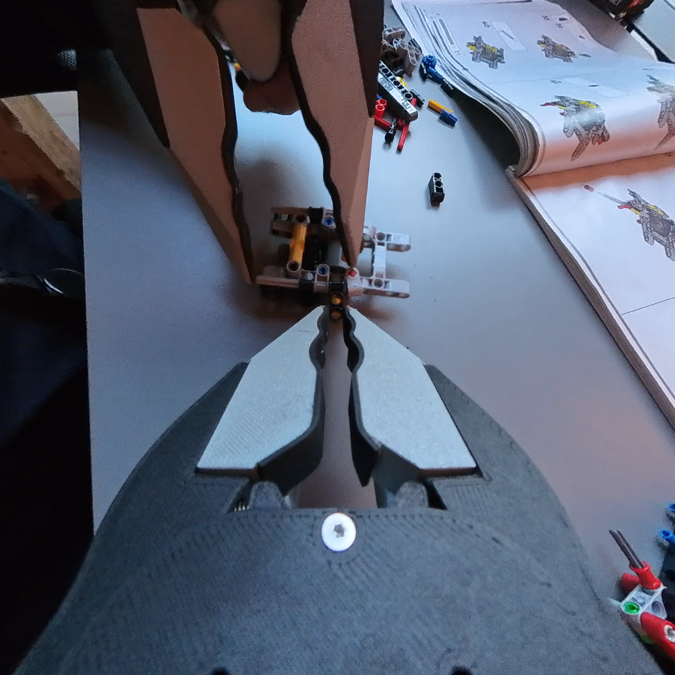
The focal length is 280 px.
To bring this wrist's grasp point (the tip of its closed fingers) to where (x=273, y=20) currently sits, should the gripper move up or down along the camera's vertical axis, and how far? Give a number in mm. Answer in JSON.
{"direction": "up", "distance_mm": 117}

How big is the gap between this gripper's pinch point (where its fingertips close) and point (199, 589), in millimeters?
123

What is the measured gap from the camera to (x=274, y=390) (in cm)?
8.5

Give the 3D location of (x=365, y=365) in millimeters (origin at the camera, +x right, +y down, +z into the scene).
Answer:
(9, 9, 95)

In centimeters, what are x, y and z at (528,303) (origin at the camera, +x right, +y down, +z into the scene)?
(12.8, -2.3, 19.1)

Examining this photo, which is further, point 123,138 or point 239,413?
point 123,138

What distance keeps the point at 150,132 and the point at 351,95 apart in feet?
0.59

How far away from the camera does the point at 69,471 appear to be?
0.18 meters

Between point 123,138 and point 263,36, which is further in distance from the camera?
point 123,138

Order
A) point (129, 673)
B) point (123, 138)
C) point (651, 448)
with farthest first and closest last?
point (123, 138) → point (651, 448) → point (129, 673)

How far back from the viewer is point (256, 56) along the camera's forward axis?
128 mm

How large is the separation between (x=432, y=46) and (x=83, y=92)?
311 mm

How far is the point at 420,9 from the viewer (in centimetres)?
29.7

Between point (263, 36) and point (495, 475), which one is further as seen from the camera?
point (263, 36)

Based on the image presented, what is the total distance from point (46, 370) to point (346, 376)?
173 mm

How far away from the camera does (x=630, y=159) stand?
24.6 cm

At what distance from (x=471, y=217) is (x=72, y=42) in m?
0.33

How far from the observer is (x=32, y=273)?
6.83 inches

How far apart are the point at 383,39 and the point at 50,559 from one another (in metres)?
0.50

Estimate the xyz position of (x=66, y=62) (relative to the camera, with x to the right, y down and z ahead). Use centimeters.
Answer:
(-21.7, -22.0, 22.7)

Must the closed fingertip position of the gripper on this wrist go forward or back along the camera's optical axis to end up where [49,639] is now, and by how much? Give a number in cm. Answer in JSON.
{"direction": "back", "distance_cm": 11.2}

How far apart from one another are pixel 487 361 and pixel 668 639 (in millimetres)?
126

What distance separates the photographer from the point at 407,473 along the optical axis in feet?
0.21

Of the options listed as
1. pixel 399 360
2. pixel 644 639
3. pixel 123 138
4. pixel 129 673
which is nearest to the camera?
pixel 129 673

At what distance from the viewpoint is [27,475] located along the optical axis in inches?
6.12

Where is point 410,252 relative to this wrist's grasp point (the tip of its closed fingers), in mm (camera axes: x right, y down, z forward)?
(51, -45, 43)

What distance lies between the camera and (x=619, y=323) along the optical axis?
0.606 feet
